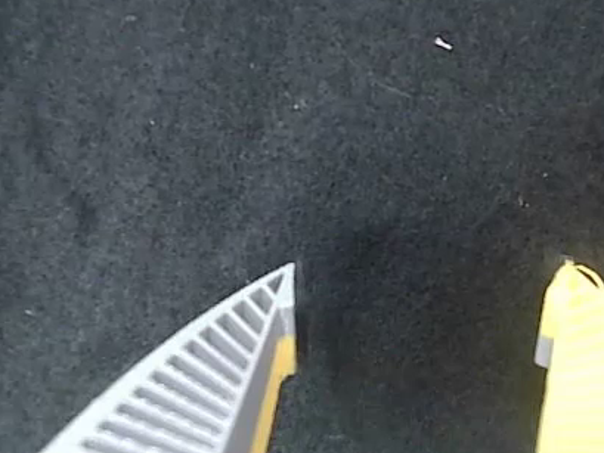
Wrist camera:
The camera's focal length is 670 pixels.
depth of the surface at (211, 384)
Measure in millimeters. Format: JSON
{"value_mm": 97}
i need the depth for the surface at (28, 160)
Measure in millimeters. Format: JSON
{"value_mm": 138}
Quick one: depth of the surface at (539, 120)? Measure in millimeters. Format: JSON
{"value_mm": 131}
Out of the surface at (234, 258) and the surface at (204, 371), which one is the farther away? Format: JSON
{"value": "surface at (234, 258)"}
How far back from the lens is the surface at (99, 160)? Measure in millimeters. Format: JSON
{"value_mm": 137}
